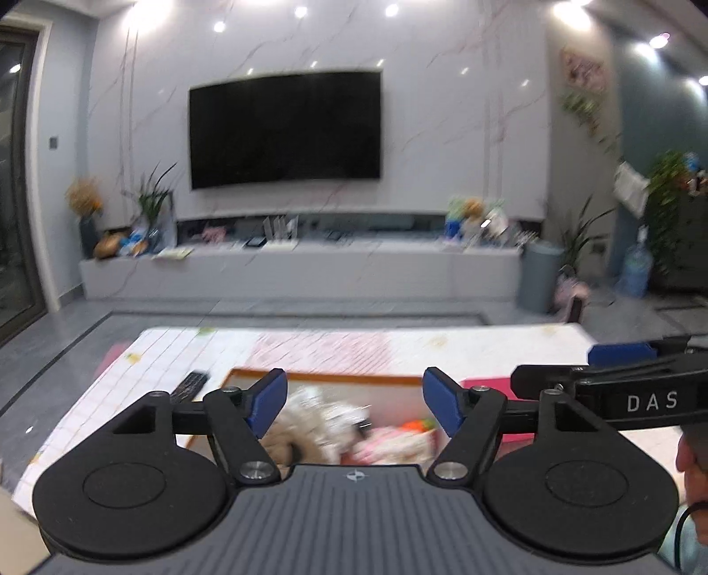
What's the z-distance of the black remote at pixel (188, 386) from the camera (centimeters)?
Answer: Depth: 53 centimeters.
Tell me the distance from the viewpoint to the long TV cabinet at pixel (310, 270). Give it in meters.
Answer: Roughly 1.85 meters from the viewpoint.
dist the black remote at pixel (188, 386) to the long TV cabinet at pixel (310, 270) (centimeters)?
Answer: 135 centimeters
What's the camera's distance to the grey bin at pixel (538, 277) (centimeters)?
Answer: The grey bin at pixel (538, 277) sits about 165 centimeters away.
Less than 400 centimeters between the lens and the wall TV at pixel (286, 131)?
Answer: yep
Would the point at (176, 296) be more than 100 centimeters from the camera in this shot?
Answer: yep
